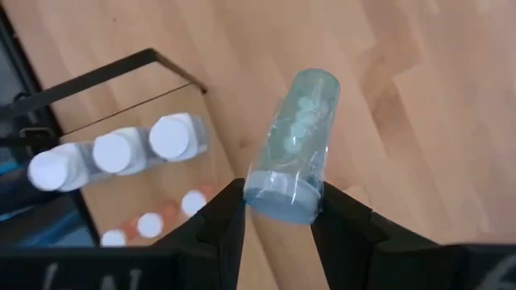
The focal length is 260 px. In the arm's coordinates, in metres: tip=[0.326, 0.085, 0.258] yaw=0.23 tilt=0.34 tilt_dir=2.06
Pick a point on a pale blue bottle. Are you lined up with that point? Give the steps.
Pale blue bottle: at (290, 145)
Spot straight below the gripper: (282, 188)
Offset right in the image: about 0.002 m
Offset up in the image: about 0.018 m
Image right, in the arm's axes = (cos(yaw), sin(yaw)) = (cos(0.23), sin(0.23)) = (0.974, 0.228)
Image up, in the arm's axes = (-sin(yaw), cos(yaw)) = (-0.228, 0.974)
Move = offset right * image right + offset up * image up = 0.002 * (0.974, 0.228) + 0.018 * (-0.228, 0.974) = (-0.002, 0.018) m
Target = tip + move = (0.326, 0.085) + (-0.002, 0.018) = (0.324, 0.103) m
Length of the move = sqrt((-0.002)^2 + 0.018^2) = 0.018 m
Lined up (within 0.02 m)? 0.018 < 0.02, so yes
